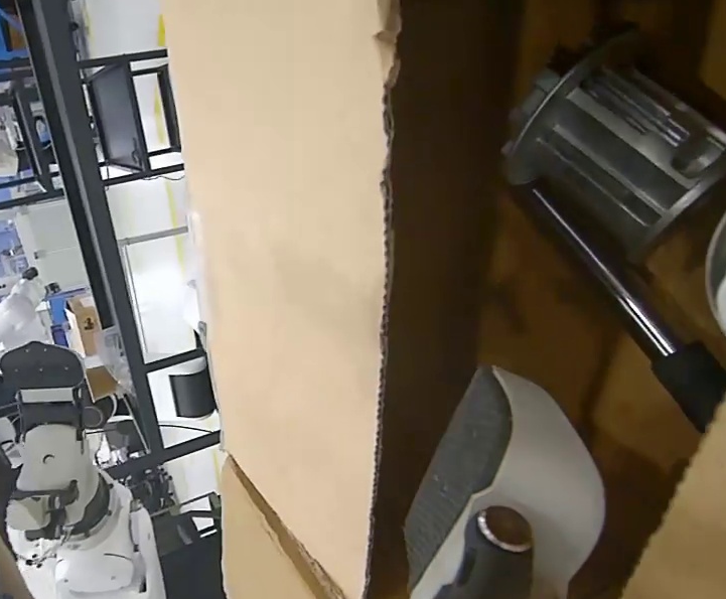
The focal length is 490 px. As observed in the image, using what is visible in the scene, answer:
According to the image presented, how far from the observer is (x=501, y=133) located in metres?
0.267

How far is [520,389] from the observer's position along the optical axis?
9.1 centimetres

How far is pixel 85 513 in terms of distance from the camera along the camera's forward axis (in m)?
0.339

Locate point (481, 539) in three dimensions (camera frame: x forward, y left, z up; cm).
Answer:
(7.0, -1.7, -3.4)

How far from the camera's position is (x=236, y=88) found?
0.144 metres

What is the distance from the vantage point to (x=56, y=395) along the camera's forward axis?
31.0cm

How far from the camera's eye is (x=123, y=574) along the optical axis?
15.62 inches

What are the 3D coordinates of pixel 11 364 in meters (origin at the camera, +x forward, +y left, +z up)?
(0.304, 0.253, -0.049)

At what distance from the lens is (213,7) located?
0.140 m

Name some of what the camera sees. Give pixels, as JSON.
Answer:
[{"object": "ribbed cylinder", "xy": [616, 133]}]

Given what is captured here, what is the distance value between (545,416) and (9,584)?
9.0 centimetres

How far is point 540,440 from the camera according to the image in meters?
0.082
